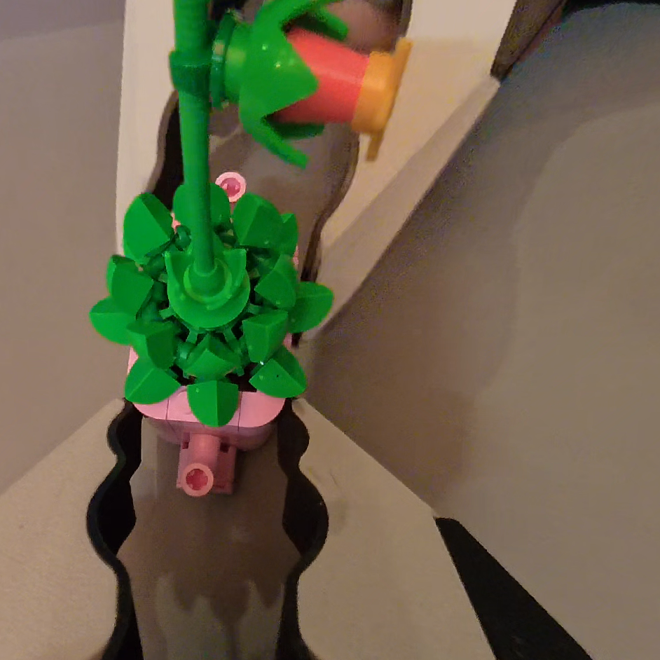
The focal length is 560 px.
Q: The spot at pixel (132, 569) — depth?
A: 14.2 centimeters
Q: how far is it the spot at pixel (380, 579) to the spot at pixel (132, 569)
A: 9.4 centimeters
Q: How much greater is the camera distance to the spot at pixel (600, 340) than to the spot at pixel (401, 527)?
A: 10.8 centimeters
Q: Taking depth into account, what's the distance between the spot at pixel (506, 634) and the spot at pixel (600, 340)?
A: 14.2 centimeters
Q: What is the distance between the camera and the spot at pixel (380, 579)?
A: 7.9 centimeters
